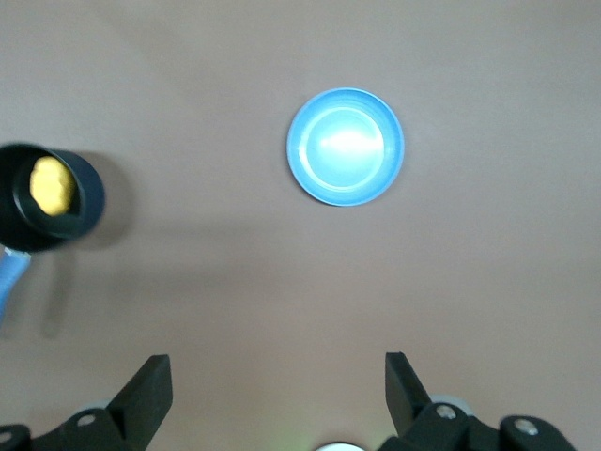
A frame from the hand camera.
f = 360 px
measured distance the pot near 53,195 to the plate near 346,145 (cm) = 48.9
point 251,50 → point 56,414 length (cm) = 77.1
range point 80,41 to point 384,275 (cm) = 66.0
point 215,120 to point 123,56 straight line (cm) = 18.2
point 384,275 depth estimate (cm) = 67.7
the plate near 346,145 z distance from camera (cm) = 63.2
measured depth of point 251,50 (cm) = 60.8
